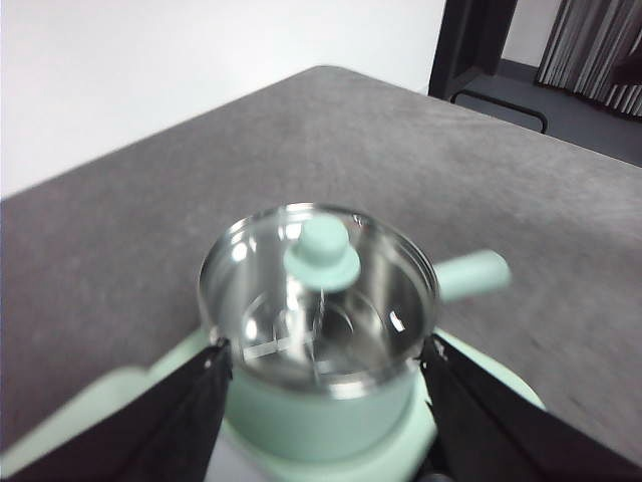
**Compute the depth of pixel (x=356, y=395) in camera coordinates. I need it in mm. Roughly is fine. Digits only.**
248

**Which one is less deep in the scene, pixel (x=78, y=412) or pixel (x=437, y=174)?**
pixel (x=78, y=412)

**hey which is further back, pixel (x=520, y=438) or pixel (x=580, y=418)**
pixel (x=580, y=418)

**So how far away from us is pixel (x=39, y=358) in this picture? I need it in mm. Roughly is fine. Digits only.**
406

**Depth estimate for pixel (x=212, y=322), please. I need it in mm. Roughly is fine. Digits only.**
275

